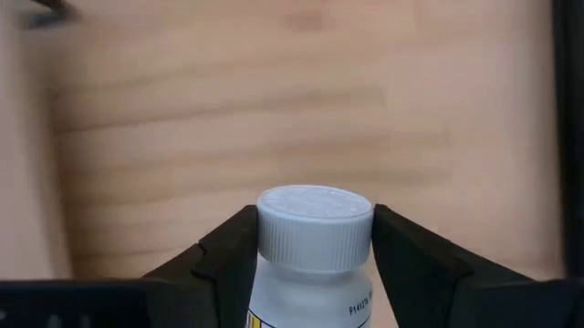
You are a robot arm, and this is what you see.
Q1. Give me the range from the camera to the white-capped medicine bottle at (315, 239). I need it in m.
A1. 0.090 m

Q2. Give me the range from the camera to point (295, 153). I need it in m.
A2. 0.195 m

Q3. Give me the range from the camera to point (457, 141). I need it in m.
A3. 0.179 m

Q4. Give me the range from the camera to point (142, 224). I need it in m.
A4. 0.217 m

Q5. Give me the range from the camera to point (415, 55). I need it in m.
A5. 0.179 m

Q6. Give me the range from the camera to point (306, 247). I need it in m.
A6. 0.090 m

